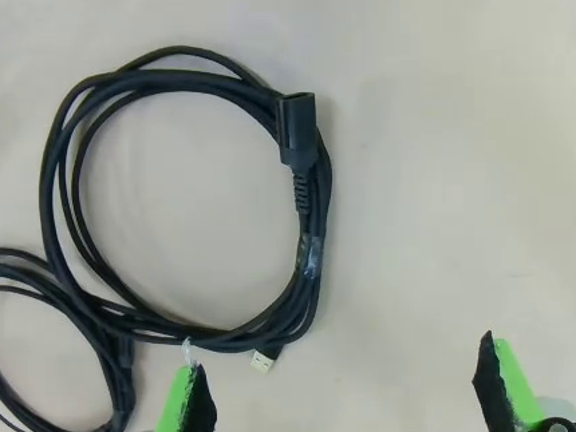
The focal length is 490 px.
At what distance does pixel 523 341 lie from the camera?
9.62 inches

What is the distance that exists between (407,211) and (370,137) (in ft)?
0.136

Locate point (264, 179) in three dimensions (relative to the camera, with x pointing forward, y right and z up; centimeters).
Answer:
(24.6, -1.2, 1.8)

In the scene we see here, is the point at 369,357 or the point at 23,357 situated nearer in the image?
the point at 369,357

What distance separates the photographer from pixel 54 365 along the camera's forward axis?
1.055ft

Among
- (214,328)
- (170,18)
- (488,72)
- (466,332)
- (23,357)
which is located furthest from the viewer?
(23,357)

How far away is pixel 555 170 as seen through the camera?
8.45 inches

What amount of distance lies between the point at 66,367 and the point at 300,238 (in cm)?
21.1

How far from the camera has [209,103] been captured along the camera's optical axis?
23.9 cm

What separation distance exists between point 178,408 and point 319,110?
0.516 feet

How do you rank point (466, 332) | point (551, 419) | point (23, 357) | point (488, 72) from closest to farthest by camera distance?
1. point (551, 419)
2. point (488, 72)
3. point (466, 332)
4. point (23, 357)

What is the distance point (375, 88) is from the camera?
222 mm

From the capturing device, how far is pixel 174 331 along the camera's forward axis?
270 mm

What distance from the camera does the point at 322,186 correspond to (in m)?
0.229

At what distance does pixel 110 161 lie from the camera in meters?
0.260

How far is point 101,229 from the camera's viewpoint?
0.275m

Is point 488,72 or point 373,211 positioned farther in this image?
point 373,211

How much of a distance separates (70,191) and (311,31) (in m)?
0.167

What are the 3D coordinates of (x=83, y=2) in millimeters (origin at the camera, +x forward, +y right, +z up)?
(233, -110, 120)

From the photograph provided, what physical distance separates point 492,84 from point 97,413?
34.1 cm

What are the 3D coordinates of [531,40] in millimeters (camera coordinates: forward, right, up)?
(199, 114, 84)

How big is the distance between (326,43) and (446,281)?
134 mm
